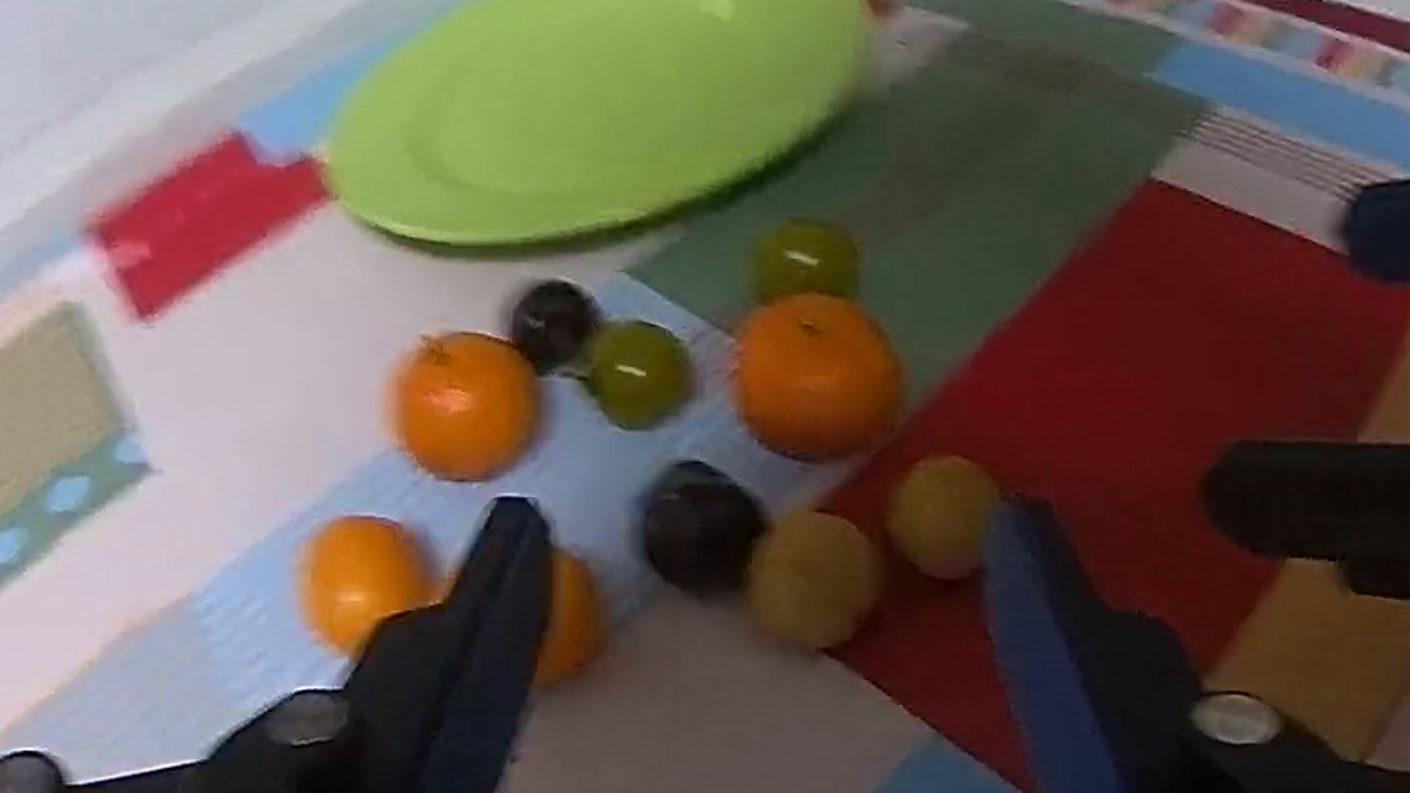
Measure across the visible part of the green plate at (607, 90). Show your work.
Actual span ≈ 21.6 cm
Edges: (324, 163), (867, 27)
Span in pixels = √((867 − 324)² + (163 − 27)²) = 560 px
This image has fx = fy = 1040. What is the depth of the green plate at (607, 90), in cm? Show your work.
Depth = focal length × actual span ÷ span in pixels = 1040 × 21.6 ÷ 560 = 40.1 cm
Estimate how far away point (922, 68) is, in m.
0.395
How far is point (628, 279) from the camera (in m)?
0.322
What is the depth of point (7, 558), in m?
0.261
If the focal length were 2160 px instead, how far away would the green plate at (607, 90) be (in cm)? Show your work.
Depth = focal length × actual span ÷ span in pixels = 2160 × 21.6 ÷ 560 = 83.3 cm
